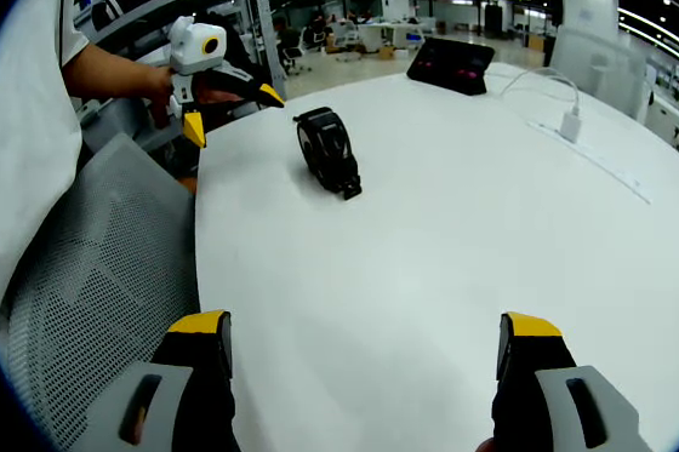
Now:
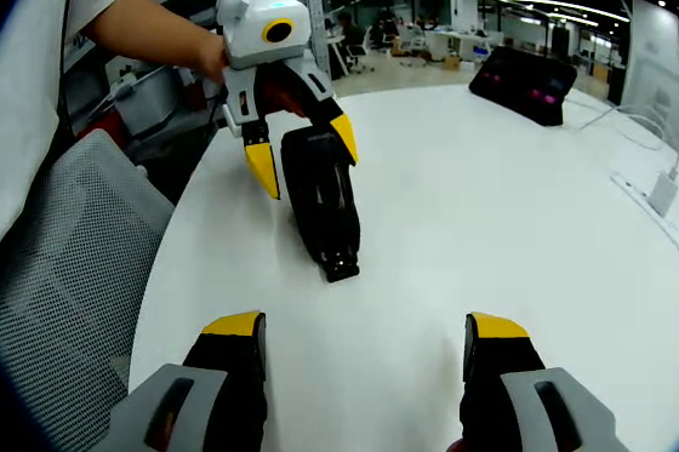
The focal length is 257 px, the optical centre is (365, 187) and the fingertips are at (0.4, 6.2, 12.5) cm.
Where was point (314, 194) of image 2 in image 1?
[322, 151]
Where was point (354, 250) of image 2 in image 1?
[356, 178]
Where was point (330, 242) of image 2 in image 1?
[342, 174]
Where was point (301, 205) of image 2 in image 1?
[315, 158]
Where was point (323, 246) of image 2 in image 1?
[337, 179]
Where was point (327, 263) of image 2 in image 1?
[342, 188]
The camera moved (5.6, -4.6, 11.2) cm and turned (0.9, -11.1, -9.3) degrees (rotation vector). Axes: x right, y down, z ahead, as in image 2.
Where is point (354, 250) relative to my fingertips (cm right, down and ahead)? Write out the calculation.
In image 1: (356, 178)
Lens distortion: small
Corrected for the turn = (356, 178) rotated by (-0.9, 11.1, 9.3) degrees = (407, 185)
Shift in y = 185 − 250 = -65 px
Pixels from centre = 185 − 187 = -2 px
Depth = (focal length × move down − pixels from centre × move ahead) / shift = (257 × (-4.6) − (-2) × 11.2) / (-65) = (-1182.2 − (-22.4)) / (-65) = -1159.8 / (-65) = 17.8 cm
Right of the camera = (x − centre x) × depth / focal length = (354 − 365) × 17.8 / 257 = -0.8 cm
Down from the camera = (y − centre y) × depth / focal length = (250 − 187) × 17.8 / 257 = 4.4 cm
From the fingertips = (right, down, depth) − fingertips = (-0.8, 4.4, 17.8) − (0.4, 6.2, 12.5) = (-1.2, -1.8, 5.3) cm
Between the fingers? no
